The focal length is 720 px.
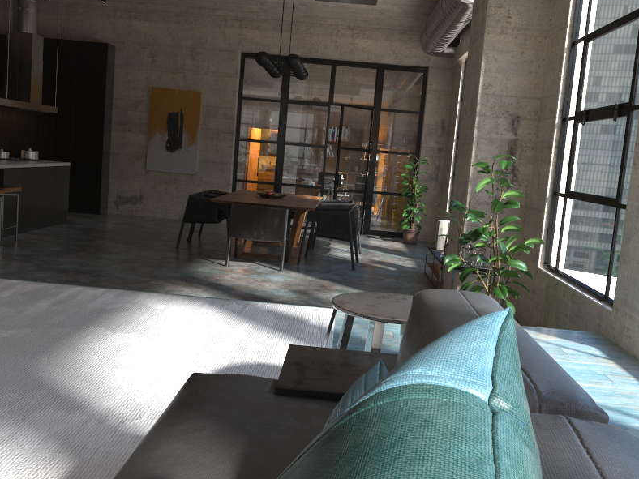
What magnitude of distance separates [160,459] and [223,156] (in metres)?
12.0

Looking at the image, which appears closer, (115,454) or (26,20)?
(115,454)

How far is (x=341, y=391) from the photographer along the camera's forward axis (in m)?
1.82

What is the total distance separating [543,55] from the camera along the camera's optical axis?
6.55 metres

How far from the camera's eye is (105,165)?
13.0m

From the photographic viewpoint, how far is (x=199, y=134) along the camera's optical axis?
515 inches

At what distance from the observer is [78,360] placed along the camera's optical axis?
3.12 m

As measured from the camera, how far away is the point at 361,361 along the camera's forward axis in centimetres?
211

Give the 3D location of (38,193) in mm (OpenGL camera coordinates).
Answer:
(-4004, 659, -10266)

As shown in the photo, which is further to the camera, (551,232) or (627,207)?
(551,232)

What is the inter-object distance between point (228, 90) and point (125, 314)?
948 centimetres

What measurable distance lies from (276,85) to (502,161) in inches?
318

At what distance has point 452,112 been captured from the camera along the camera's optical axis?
1239cm

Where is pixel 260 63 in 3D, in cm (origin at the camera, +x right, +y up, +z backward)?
(-74, 222, -906)

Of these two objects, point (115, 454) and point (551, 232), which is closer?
point (115, 454)

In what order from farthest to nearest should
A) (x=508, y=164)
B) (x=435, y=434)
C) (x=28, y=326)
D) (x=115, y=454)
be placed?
(x=508, y=164) → (x=28, y=326) → (x=115, y=454) → (x=435, y=434)

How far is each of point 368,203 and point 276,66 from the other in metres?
3.97

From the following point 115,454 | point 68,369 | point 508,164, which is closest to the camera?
point 115,454

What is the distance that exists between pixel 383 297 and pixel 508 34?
4.66m

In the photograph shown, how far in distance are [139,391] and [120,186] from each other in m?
11.0

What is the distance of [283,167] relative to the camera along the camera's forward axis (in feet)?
43.7

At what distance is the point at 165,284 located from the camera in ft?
23.6

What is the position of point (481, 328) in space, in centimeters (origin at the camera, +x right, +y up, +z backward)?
(17, -9, -75)
